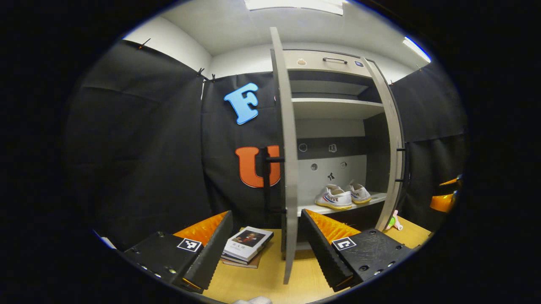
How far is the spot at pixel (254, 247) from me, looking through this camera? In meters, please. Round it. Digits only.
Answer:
0.48
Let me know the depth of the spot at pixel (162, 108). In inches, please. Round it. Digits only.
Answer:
20
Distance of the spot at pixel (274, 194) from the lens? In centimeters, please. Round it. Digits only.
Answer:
86
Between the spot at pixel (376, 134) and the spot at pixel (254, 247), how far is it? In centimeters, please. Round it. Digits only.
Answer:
85
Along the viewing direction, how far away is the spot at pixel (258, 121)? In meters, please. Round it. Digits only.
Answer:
0.88
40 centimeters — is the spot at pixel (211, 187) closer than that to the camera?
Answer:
no
